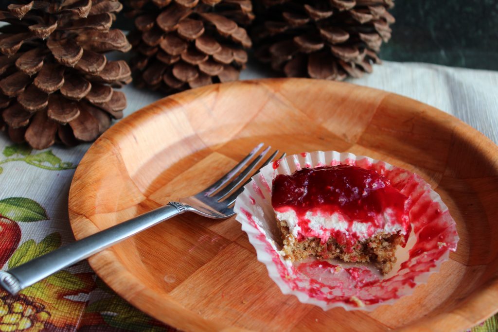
Taking its longest dimension, the white paper cupcake liner measures about 7.8 centimetres.
The distance separating the white cream cheese layer seen at <340, 224> and the white paper cupcake liner seen at <336, 272> is roughly 1.8 centimetres.
From one end to the other, the dessert square is roughly 5.3 centimetres.
The overall length of the white cream cheese layer seen at <340, 224> works out to 4.7 centimetres.
The segment joining the red jello topping seen at <339, 195> and the fork tines seen at <240, 175> has a length of 5.4 centimetres.
The longest measurement of the red jello topping is around 5.0 centimetres.
